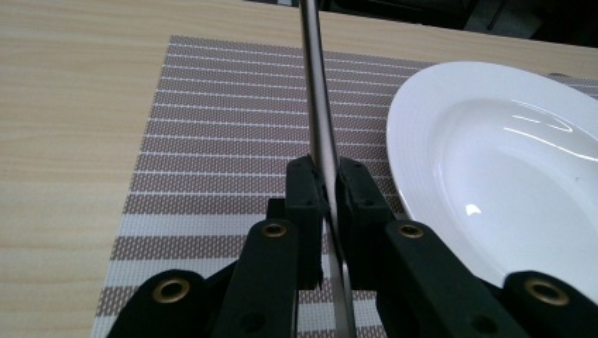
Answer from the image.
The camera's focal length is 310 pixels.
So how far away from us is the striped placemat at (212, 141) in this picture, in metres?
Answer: About 0.182 m
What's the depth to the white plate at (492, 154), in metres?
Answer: About 0.210 m
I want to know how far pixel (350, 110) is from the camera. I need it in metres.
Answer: About 0.220 m
